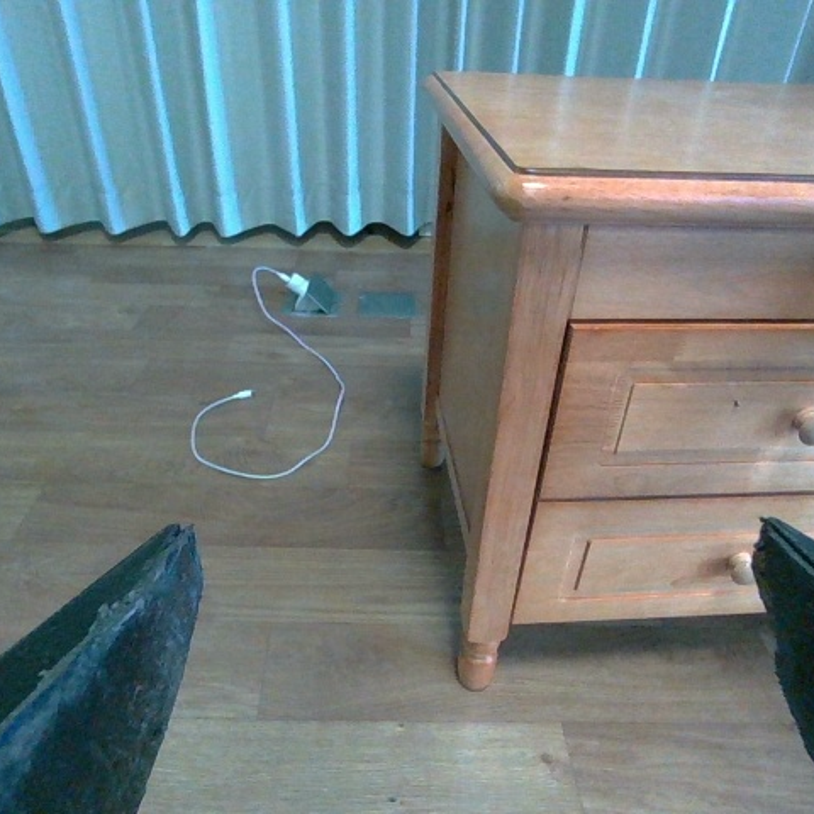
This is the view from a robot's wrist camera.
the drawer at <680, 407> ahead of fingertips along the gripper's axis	0.336 m
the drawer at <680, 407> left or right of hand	right
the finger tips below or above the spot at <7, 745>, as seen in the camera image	above
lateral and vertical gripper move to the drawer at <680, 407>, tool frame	0.189 m to the right, then 0.162 m down
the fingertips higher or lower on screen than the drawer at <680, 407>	lower
